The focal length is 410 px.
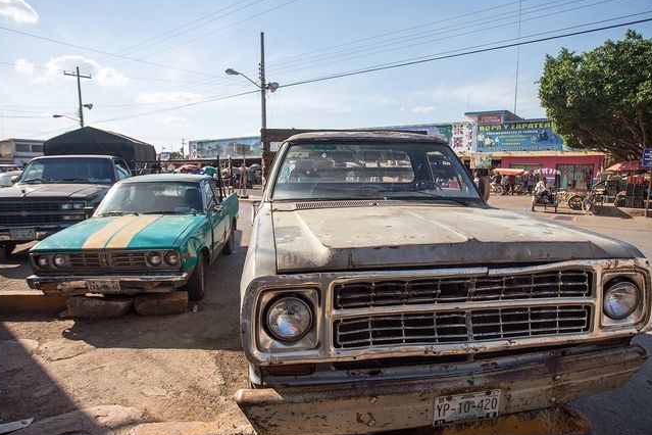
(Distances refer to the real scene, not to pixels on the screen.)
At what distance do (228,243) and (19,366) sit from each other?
4.45m

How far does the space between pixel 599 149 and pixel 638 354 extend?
876 inches

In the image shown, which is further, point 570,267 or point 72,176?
point 72,176

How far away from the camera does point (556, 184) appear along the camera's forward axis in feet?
93.2

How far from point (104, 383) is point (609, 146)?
22871mm

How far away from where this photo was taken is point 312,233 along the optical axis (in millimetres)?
2124

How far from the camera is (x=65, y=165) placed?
8.26 metres

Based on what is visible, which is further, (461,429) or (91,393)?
(91,393)

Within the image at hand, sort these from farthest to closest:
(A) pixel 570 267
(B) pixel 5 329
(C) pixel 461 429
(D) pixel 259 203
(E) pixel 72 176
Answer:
(E) pixel 72 176 > (B) pixel 5 329 > (D) pixel 259 203 > (C) pixel 461 429 > (A) pixel 570 267

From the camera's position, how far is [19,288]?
583 centimetres

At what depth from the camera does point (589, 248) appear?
197 cm

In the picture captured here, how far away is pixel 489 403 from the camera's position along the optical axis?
1.85 m

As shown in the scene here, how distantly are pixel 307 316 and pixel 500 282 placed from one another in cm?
89

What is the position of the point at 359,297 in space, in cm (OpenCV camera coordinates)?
(15, 35, 178)

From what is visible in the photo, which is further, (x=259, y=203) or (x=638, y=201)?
(x=638, y=201)

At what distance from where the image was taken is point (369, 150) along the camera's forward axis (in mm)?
3601

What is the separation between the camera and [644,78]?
1580 centimetres

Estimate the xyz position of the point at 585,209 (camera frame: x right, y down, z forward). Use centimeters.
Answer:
(1134, -33, 1785)

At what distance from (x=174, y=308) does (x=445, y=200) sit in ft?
10.8

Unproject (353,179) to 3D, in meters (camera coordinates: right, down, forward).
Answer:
(0.23, -0.32, 3.43)

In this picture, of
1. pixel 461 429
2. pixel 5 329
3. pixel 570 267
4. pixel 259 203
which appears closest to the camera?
pixel 570 267

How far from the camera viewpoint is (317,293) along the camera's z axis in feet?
5.75

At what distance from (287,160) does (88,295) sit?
10.5 ft
